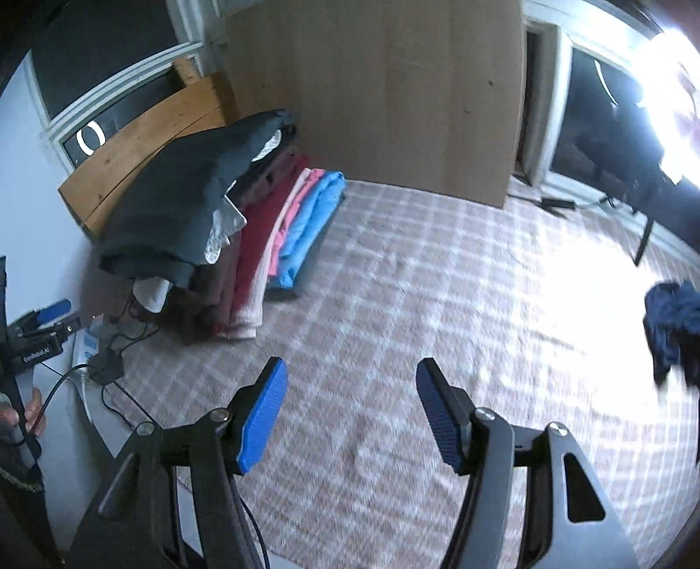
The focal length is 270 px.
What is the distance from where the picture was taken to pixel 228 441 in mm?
64

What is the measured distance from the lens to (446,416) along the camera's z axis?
75 millimetres

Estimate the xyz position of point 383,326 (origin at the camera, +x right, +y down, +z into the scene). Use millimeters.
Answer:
(39, 39, 315)

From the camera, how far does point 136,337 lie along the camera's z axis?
36.5 centimetres

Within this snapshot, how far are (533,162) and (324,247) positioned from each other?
0.441 meters

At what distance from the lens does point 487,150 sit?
1.067 ft

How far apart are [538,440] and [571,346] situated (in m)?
0.292

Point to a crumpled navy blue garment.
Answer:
[674, 324]

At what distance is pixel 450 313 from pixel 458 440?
0.863ft

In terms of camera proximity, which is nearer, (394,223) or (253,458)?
(253,458)

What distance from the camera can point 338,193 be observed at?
1.344 feet

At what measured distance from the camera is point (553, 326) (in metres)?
0.272

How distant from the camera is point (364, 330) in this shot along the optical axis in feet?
1.038

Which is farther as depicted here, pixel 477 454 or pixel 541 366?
pixel 541 366

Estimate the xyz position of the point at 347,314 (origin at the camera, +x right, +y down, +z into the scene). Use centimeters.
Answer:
(-0.2, 2.6, 33.2)

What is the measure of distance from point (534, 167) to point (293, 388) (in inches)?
22.24

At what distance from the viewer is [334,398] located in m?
0.274

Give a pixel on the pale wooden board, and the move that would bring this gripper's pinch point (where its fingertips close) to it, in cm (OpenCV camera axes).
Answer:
(385, 88), offset (5.6, -36.0, 20.1)

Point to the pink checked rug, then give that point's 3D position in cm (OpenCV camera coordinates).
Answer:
(438, 307), at (10.9, 1.6, 31.8)

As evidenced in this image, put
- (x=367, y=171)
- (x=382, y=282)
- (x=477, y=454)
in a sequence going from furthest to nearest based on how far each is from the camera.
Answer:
(x=367, y=171) > (x=382, y=282) > (x=477, y=454)
